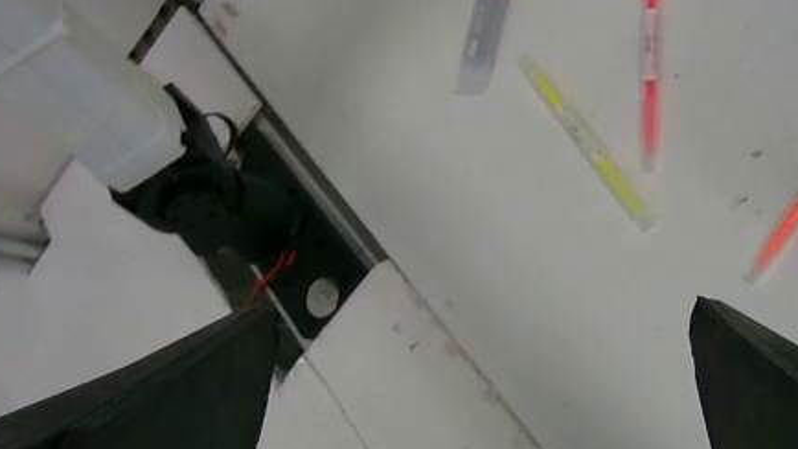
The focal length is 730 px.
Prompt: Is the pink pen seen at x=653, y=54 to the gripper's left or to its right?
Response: Right

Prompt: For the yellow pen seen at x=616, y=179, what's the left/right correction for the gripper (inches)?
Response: Right 2.8 inches

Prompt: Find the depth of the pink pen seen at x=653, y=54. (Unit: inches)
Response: 17.3 inches

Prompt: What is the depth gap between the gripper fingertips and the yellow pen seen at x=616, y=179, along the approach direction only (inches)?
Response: 8.7 inches

